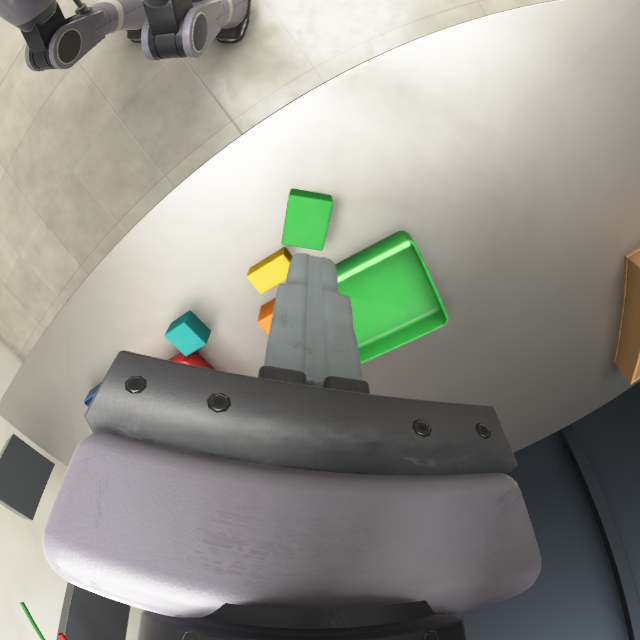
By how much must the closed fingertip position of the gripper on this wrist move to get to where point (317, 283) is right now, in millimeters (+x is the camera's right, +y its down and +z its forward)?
(5, 4, -28)

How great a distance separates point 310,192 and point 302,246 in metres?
0.052

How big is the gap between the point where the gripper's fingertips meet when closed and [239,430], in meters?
0.104

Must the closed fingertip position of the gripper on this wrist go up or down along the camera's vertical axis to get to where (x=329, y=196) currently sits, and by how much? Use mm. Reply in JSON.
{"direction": "up", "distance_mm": 96}

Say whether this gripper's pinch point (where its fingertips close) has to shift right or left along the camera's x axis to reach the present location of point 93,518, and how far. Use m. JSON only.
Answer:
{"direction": "left", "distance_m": 0.029}

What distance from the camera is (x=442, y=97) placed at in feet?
0.760

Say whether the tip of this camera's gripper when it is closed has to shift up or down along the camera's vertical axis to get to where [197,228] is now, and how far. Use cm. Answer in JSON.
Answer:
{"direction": "up", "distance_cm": 7.6}

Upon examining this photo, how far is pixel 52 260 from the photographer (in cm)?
110.2

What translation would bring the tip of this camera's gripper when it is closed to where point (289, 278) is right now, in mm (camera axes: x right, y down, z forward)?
(-7, 2, -25)

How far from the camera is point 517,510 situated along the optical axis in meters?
0.051

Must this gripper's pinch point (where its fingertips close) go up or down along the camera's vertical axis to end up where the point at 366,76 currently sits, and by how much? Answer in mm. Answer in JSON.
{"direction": "up", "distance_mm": 193}

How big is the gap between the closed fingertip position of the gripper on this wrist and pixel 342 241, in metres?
0.184

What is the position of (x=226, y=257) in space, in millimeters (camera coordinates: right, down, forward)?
(-100, -67, 332)

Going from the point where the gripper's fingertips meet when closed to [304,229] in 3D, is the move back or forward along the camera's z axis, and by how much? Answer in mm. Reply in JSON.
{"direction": "forward", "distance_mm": 136}

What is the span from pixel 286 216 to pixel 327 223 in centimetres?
3.8

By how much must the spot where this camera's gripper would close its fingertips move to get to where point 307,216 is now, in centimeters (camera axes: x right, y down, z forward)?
(-0.6, -7.4, 12.8)

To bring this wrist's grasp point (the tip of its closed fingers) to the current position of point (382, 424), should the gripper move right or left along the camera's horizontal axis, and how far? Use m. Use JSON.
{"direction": "right", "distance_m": 0.019}

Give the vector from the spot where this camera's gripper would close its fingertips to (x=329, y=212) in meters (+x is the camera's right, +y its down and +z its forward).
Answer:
(0.014, -0.078, 0.126)

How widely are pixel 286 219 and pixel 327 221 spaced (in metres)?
0.037

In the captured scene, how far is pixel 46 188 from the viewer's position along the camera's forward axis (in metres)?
0.904
